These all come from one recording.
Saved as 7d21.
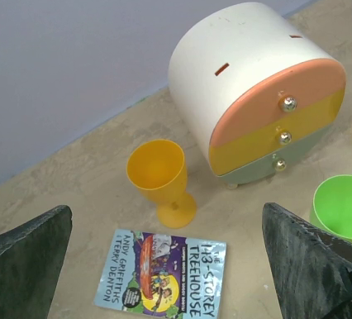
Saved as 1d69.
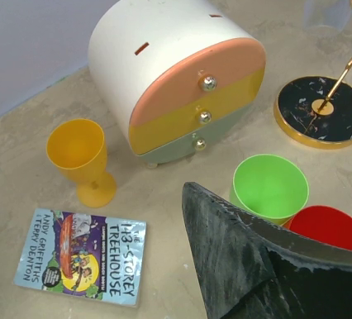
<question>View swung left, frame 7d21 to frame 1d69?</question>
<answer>no</answer>
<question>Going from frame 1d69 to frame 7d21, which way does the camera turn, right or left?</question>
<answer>left</answer>
